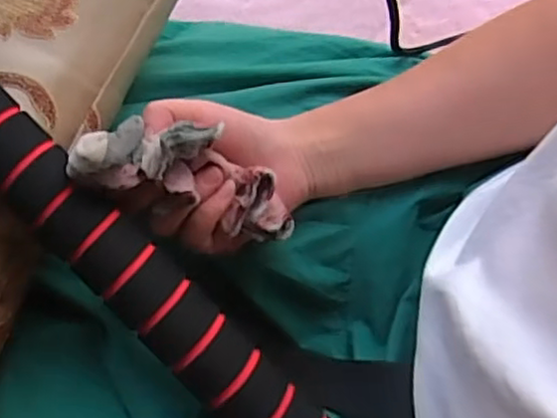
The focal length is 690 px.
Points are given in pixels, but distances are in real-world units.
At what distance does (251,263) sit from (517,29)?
20.6cm

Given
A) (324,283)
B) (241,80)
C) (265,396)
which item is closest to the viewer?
(265,396)

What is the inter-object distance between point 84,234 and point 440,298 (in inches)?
7.19

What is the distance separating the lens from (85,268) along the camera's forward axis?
1.147 ft

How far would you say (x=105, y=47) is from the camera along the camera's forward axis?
0.39 meters

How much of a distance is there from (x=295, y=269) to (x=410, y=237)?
0.235 ft

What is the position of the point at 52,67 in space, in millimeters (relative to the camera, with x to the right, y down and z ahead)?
(-130, -81, 375)

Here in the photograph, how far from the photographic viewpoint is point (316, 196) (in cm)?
42.1

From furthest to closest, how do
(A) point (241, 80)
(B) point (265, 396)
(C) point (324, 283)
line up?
(A) point (241, 80) → (C) point (324, 283) → (B) point (265, 396)

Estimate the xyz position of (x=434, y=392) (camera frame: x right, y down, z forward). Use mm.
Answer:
(75, 90, 369)

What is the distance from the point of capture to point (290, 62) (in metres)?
0.51

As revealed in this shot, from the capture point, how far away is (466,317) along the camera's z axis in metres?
0.34

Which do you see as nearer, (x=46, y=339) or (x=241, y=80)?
(x=46, y=339)

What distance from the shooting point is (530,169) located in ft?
1.16

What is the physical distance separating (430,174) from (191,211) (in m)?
0.15

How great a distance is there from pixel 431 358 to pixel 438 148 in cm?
12.1

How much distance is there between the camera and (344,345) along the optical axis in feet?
1.44

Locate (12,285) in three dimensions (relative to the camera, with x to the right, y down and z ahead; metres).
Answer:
(-0.154, 0.044, 0.386)

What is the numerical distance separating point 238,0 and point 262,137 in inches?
9.73

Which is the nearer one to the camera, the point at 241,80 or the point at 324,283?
the point at 324,283

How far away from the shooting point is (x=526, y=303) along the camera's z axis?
321 millimetres

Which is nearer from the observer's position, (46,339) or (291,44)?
(46,339)

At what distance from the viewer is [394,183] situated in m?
0.43
